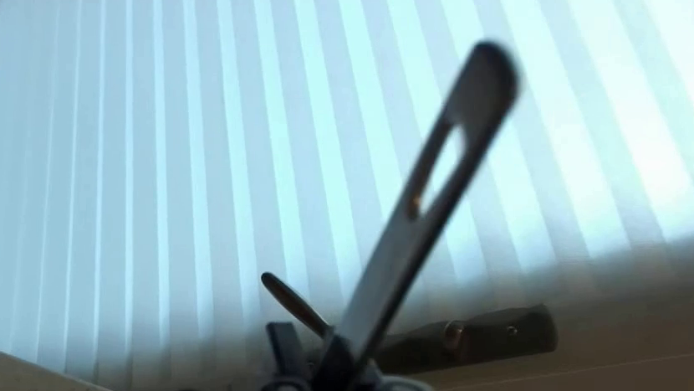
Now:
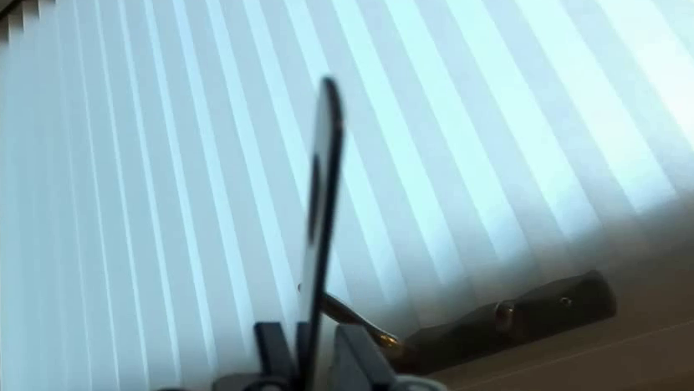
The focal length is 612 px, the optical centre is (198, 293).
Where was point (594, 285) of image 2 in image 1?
[540, 318]
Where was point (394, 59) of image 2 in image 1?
[390, 72]
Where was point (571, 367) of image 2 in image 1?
[508, 389]
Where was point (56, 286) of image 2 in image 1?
[17, 239]
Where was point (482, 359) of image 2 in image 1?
[425, 373]
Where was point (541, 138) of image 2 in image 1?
[515, 172]
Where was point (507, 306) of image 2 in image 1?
[457, 327]
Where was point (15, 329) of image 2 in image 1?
out of view
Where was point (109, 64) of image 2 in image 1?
[107, 26]
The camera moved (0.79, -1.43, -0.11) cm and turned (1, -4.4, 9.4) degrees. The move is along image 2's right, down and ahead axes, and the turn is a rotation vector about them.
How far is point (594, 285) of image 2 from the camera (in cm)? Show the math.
In image 1: (540, 318)
Lens distortion: small
Without the rotation = (540, 318) rotated by (-1, 4.4, -9.4) degrees = (605, 267)
Disparity in y = 267 − 285 = -18 px
Pixels from centre = 267 − 293 = -26 px
Depth = (focal length × move down − pixels from centre × move ahead) ÷ disparity = (612 × (-1.43) − (-26) × (-0.11)) ÷ (-18) = (-875.16 − 2.86) ÷ (-18) = -878.02 ÷ (-18) = 48.8 cm
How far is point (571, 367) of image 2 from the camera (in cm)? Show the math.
In image 1: (508, 389)
Lens distortion: small
Without the rotation = (508, 389) rotated by (-1, 4.4, -9.4) degrees = (583, 346)
Disparity in y = 346 − 367 = -21 px
Pixels from centre = 346 − 293 = 53 px
Depth = (focal length × move down − pixels from centre × move ahead) ÷ disparity = (612 × (-1.43) − 53 × (-0.11)) ÷ (-21) = (-875.16 − (-5.83)) ÷ (-21) = -869.33 ÷ (-21) = 41.4 cm
